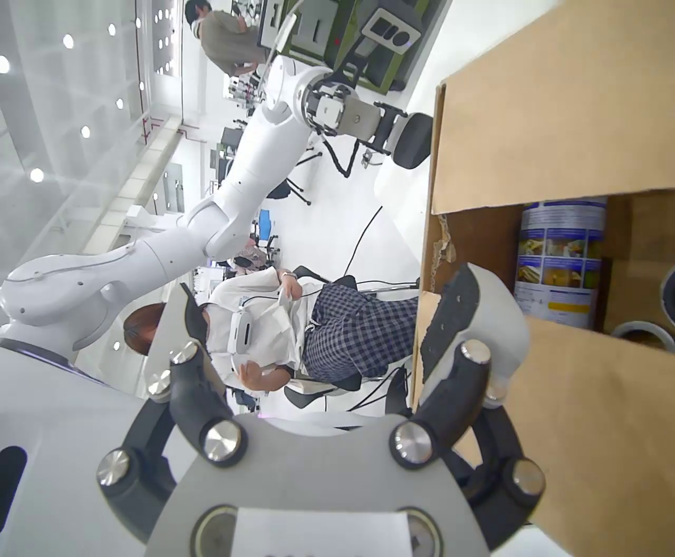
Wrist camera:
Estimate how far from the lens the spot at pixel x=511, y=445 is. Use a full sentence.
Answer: The distance from the camera to the spot at pixel x=511, y=445 is 6.7cm.
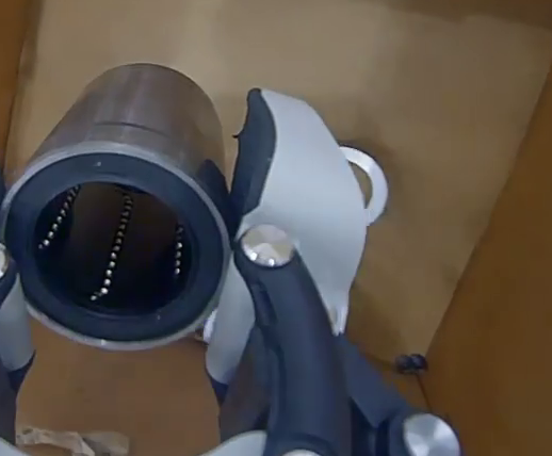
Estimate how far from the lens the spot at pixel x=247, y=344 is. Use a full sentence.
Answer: The distance from the camera to the spot at pixel x=247, y=344 is 9.3cm.
